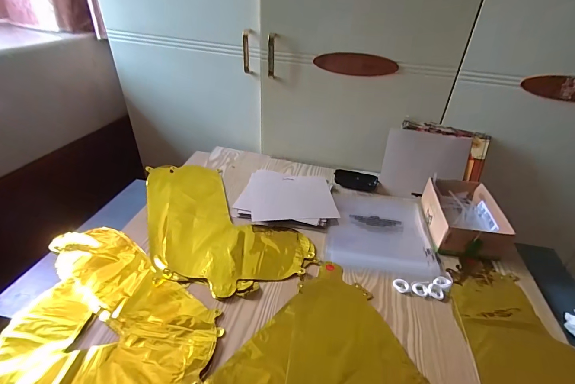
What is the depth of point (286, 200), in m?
0.717
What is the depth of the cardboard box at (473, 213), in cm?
66.4
